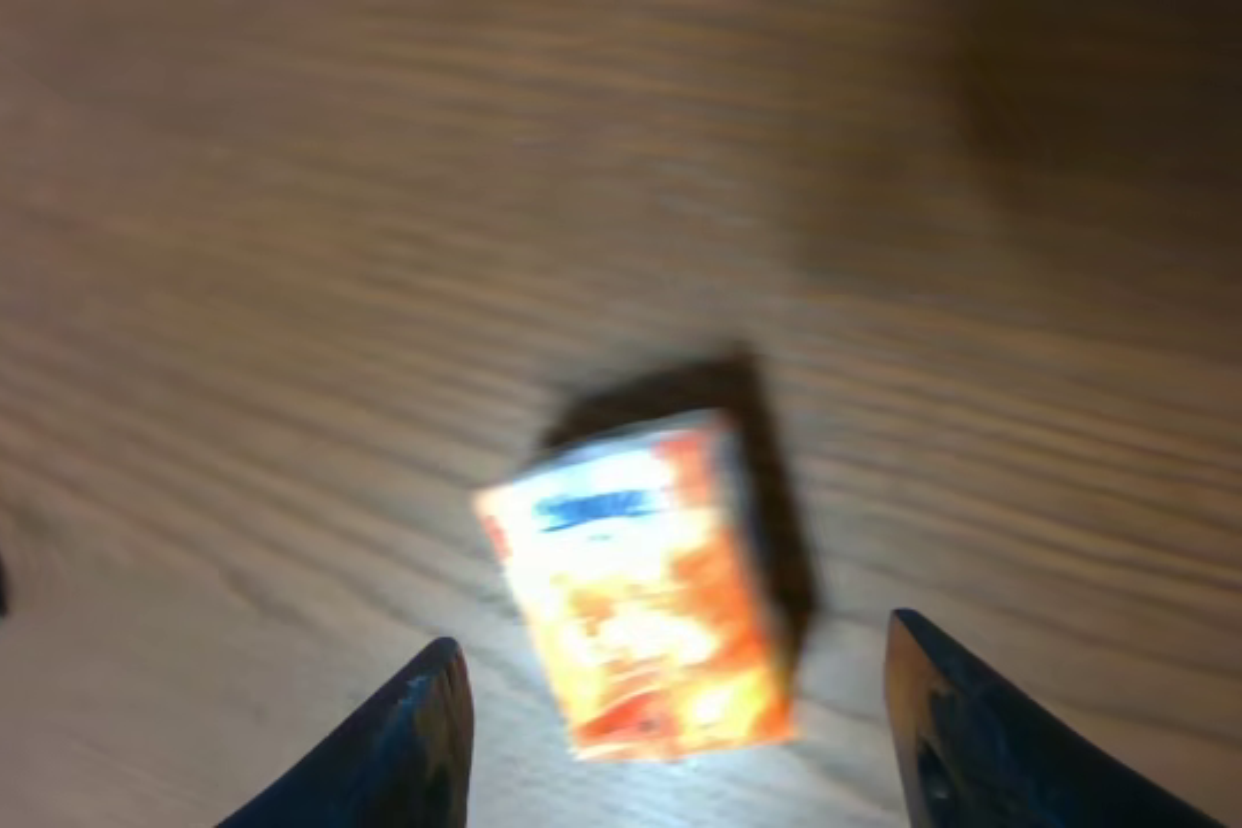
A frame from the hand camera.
What's the actual width across the orange tissue pack? Tell me briefly.
=> Close to 5.1 cm.
how long the orange tissue pack in real life
Answer in a sentence.
=> It measures roughly 7.4 cm.
